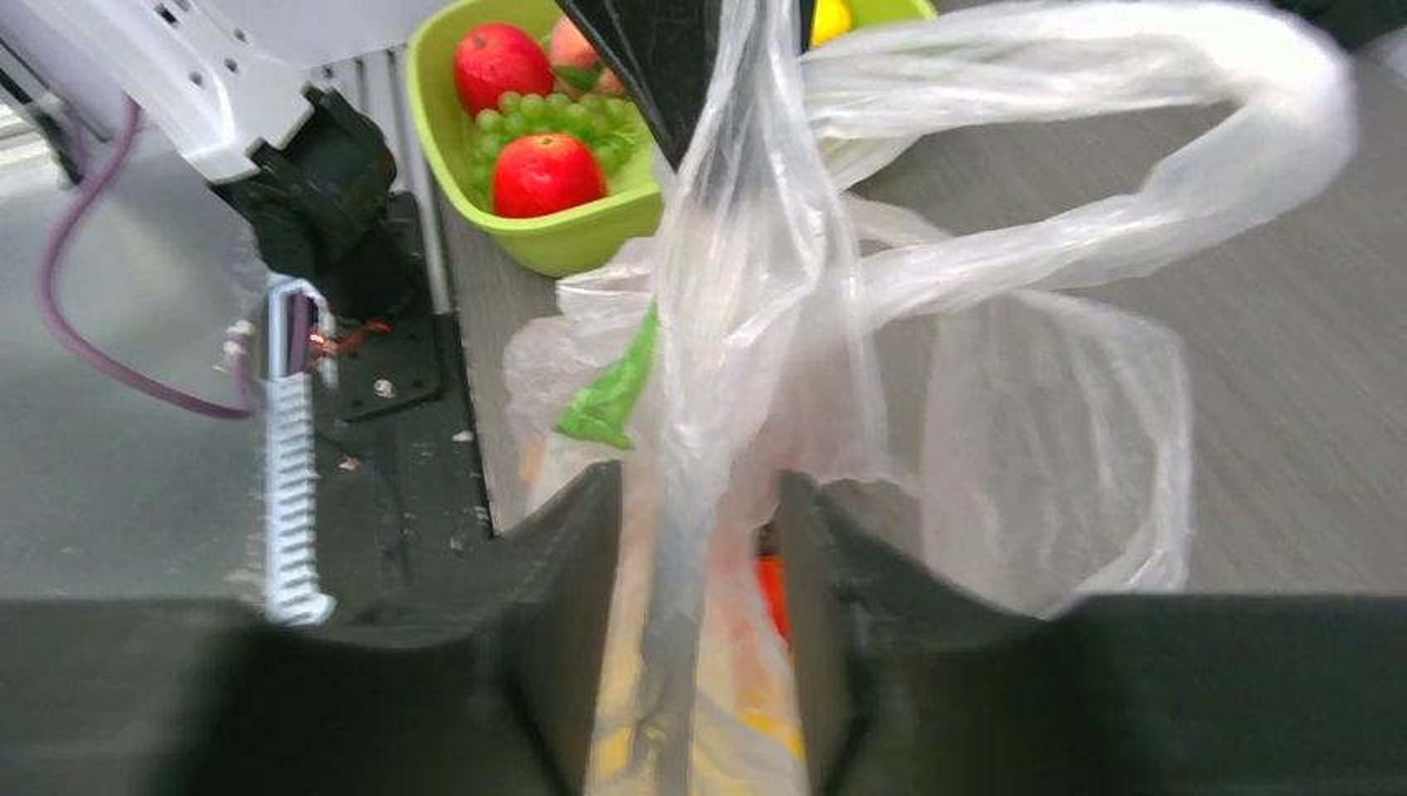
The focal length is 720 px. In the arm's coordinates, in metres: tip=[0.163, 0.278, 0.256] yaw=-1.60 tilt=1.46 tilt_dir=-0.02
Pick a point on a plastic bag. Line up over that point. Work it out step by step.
Plastic bag: pixel (901, 365)
Going straight down, the gripper lands at: (692, 481)
Error right in the picture ≈ 0.099 m
Error up in the picture ≈ 0.191 m
Picture right, in the arm's axes = (cos(yaw), sin(yaw)) = (cos(-1.60), sin(-1.60)) = (-0.029, -1.000)
Picture up, in the arm's axes = (-sin(yaw), cos(yaw)) = (1.000, -0.029)
Move = error right · picture right + error up · picture up = 0.099 · (-0.029, -1.000) + 0.191 · (1.000, -0.029) = (0.188, -0.105) m
Goal = tip + move = (0.163, 0.278) + (0.188, -0.105) = (0.351, 0.173) m
Length of the move = √(0.188² + (-0.105)²) = 0.215 m
Lined up already (within 0.02 m)? 0.215 ≥ 0.02, so no
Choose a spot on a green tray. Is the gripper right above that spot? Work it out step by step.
Green tray: pixel (564, 244)
Going straight down, the gripper lands at: (692, 481)
Error right in the picture ≈ -0.106 m
Error up in the picture ≈ 0.260 m
Picture right, in the arm's axes = (cos(yaw), sin(yaw)) = (cos(-1.60), sin(-1.60)) = (-0.029, -1.000)
Picture up, in the arm's axes = (-sin(yaw), cos(yaw)) = (1.000, -0.029)
Move = error right · picture right + error up · picture up = -0.106 · (-0.029, -1.000) + 0.260 · (1.000, -0.029) = (0.263, 0.098) m
Goal = tip + move = (0.163, 0.278) + (0.263, 0.098) = (0.426, 0.376) m
Length of the move = √(0.263² + 0.098²) = 0.281 m
Lined up (within 0.02 m)? 0.281 ≥ 0.02, so no
